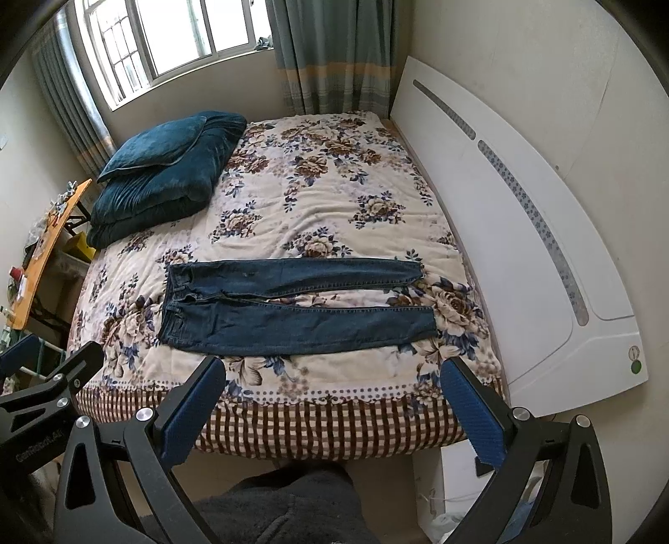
From the look of it, the point at <512, 185> is 63.1 cm from the camera.
Measured in 3D, the distance from the point at <284, 248> to the point at <251, 207> is 29.5 cm.
From where the picture was taken, the point at <251, 207> is about 104.7 cm away.
In this image, the depth of the point at <307, 213> is roughly 99.0 cm.
The straight-line distance between the point at <169, 122> and the point at <496, 329> is 188.3 cm.
